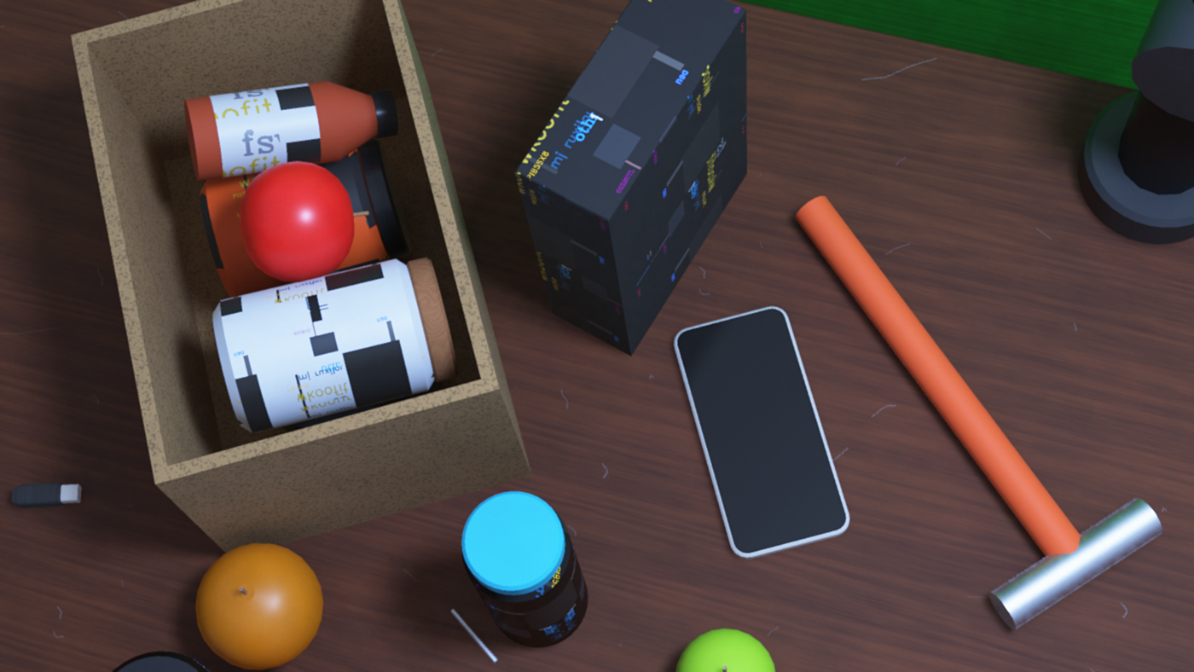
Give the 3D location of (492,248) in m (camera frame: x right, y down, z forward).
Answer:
(-0.071, -0.059, 1.294)

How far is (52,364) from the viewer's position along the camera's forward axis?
128.8cm

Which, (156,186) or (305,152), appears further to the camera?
(156,186)

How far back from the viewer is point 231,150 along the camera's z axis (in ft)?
3.866

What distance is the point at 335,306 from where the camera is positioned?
1109 millimetres

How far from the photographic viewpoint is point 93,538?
48.89 inches

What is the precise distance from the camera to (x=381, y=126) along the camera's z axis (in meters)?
1.213

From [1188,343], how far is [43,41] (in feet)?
2.702

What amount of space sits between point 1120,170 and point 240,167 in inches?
22.22

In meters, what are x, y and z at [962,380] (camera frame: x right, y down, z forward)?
(0.232, 0.028, 1.214)

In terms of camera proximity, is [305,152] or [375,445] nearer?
[375,445]

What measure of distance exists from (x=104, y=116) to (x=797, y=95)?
1.526 feet

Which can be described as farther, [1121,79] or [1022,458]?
[1121,79]

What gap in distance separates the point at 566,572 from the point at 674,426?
0.186 meters

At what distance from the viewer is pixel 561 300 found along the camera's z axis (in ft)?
4.054

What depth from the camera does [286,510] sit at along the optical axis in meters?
1.171

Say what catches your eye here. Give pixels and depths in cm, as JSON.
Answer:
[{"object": "bottle", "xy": [283, 126], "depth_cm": 118.4}, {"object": "jar", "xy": [524, 569], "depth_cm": 105.7}]

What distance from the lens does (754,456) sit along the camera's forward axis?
1219 mm
